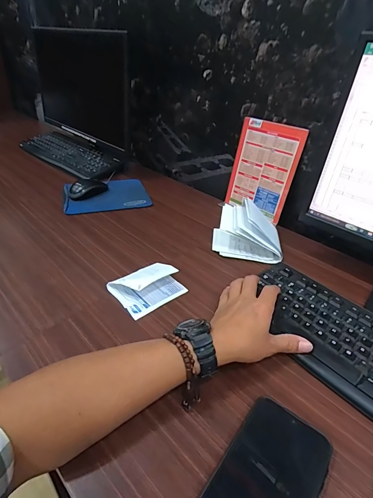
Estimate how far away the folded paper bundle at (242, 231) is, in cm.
58.8
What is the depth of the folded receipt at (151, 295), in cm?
48.7
